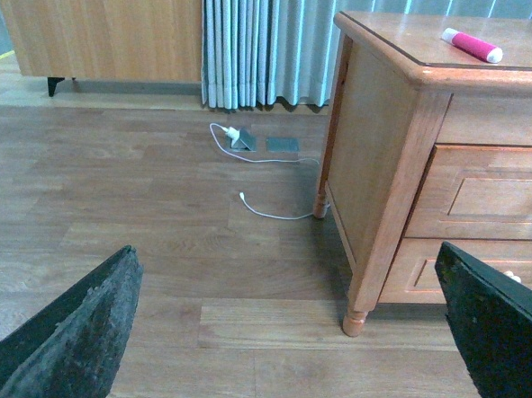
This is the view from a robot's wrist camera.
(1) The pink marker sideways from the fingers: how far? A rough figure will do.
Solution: Best guess: 25 cm to the right.
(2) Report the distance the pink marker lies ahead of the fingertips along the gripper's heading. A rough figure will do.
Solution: Around 35 cm to go.
